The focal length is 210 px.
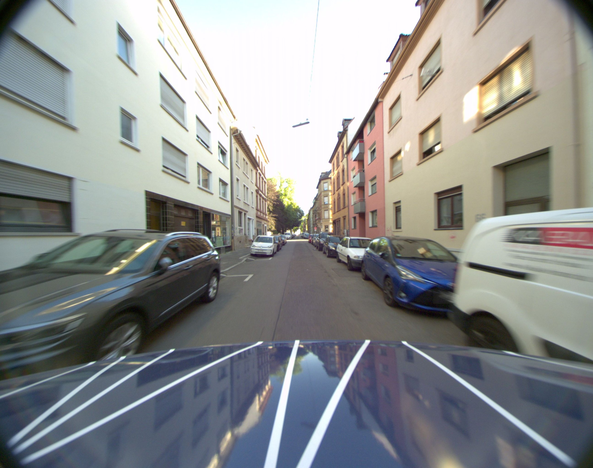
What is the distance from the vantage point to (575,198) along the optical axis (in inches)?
178

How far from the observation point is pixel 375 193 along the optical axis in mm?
18197

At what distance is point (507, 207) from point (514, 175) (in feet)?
3.25

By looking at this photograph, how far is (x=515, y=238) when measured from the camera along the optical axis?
6.95ft

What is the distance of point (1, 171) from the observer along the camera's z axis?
412 cm

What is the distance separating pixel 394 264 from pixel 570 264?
2.86m

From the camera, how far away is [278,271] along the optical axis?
9.42 m

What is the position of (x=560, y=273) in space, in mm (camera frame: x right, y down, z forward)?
(2110, 296, 1670)

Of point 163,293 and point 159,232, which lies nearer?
point 163,293

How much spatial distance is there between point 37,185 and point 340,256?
9.85m

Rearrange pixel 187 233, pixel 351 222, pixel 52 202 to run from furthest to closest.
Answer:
pixel 351 222, pixel 187 233, pixel 52 202

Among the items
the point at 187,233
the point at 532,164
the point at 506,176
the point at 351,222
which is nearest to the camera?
the point at 532,164

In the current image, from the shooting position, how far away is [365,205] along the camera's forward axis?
1905 cm

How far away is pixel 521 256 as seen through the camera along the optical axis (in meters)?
1.99

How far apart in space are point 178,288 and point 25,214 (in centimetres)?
442

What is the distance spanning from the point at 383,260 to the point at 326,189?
52628 mm

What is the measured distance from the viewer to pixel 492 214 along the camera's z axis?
661cm

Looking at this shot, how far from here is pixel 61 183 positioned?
515 centimetres

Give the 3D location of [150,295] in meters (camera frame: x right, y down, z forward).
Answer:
(-2.00, 0.80, 2.84)

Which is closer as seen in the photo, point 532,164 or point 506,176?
point 532,164

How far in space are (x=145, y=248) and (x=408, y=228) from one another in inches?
477

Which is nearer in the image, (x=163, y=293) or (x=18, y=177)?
(x=163, y=293)

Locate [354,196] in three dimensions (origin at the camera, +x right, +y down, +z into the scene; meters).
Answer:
(6.49, -4.54, 23.64)
